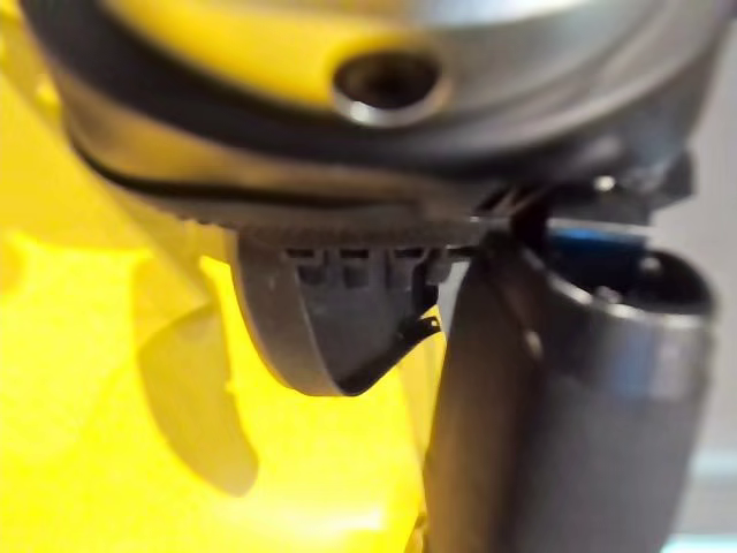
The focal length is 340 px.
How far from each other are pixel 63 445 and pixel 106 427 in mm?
13

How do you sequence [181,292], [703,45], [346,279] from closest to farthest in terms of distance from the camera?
[703,45]
[346,279]
[181,292]

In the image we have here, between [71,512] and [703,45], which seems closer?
[703,45]

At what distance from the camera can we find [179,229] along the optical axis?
0.149 metres

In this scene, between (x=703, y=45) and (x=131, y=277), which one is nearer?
(x=703, y=45)

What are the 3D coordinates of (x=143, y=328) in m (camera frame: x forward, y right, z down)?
(0.140, -0.097, 0.013)

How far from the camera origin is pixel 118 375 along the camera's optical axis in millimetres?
134

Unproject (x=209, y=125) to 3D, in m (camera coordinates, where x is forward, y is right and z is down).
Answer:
(0.047, -0.024, -0.023)

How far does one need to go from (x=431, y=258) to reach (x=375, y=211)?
0.046 m

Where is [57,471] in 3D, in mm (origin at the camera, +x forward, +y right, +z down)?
(117, -112, 60)

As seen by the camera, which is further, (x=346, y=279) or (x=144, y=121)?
(x=346, y=279)

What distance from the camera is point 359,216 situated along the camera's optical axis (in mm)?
62

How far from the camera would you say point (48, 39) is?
40mm

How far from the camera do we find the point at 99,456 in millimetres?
126

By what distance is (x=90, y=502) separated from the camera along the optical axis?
0.122 meters

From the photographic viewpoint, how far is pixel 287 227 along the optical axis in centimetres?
6.9

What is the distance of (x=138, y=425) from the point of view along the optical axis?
137mm

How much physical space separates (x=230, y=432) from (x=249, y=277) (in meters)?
0.077

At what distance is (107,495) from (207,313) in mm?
76

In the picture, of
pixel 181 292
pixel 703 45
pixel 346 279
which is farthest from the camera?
pixel 181 292

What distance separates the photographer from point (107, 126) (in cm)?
4.8

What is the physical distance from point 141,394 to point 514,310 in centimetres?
15.0

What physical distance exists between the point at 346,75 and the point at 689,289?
56 millimetres
